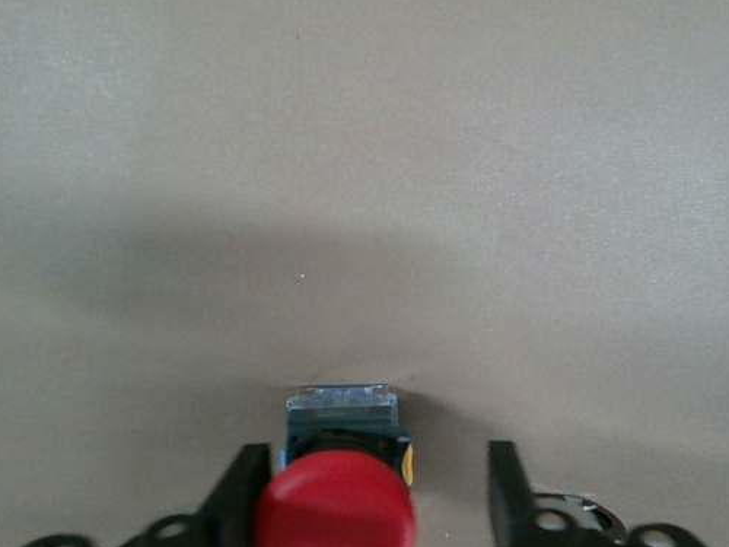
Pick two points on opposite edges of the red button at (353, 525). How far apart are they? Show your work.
Physical span ≈ 4.0 cm
Opposite edges: (255, 525), (414, 525)
Apparent span = 414 - 255 = 159 px
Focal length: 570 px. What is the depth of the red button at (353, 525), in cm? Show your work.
Depth = focal length · physical span / apparent span = 570 · 4.0 / 159 = 14.3 cm
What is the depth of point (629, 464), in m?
0.205
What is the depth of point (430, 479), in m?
0.204
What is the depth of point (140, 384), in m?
0.201
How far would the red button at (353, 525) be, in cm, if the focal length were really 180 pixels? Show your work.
Depth = focal length · physical span / apparent span = 180 · 4.0 / 159 = 4.5 cm
